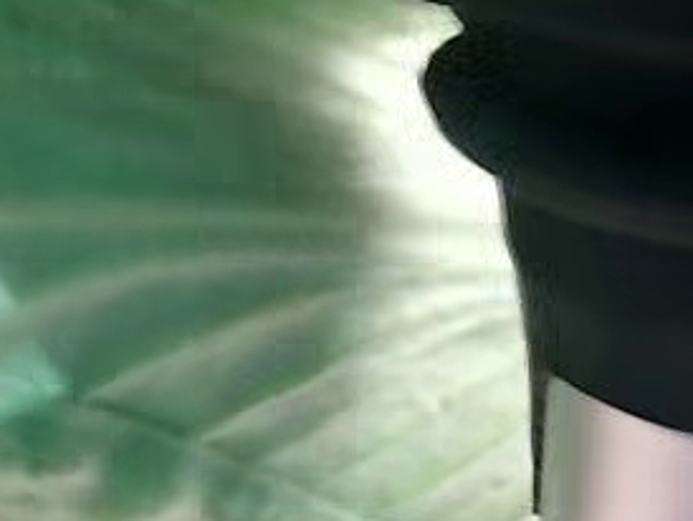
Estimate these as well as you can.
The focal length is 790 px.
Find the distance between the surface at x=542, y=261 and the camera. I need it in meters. 0.076 meters.
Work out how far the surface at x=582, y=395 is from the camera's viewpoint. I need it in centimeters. 8.0 centimeters.
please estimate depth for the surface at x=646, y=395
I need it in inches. 3.0 inches.
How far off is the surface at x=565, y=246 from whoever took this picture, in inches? 2.9 inches.
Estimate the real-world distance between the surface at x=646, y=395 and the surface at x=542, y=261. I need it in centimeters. 1.5 centimeters.
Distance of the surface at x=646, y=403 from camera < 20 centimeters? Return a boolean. True
